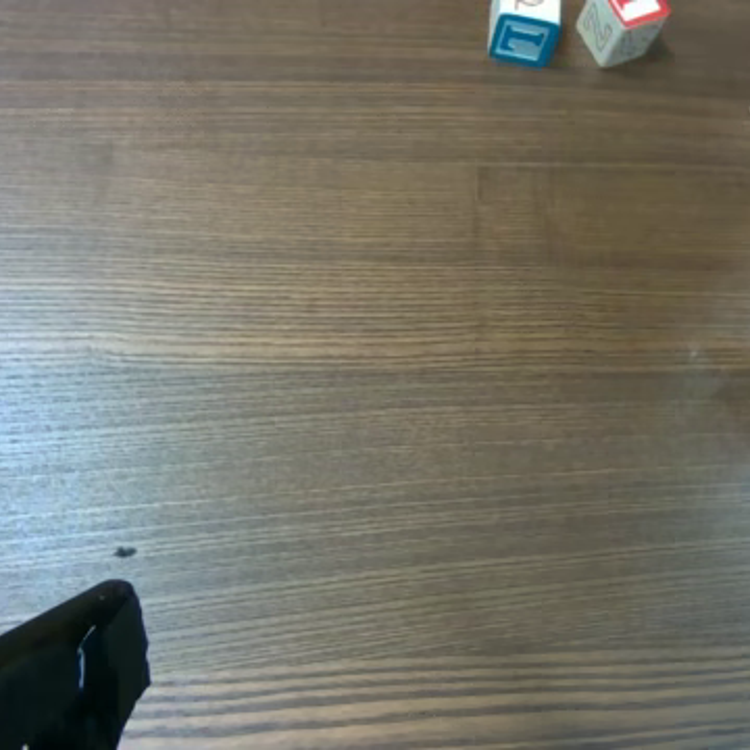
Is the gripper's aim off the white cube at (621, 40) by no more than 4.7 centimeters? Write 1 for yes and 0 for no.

0

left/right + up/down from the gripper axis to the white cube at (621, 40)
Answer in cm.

7.3 to the right and 7.5 up

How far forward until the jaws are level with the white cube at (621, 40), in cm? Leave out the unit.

30.7

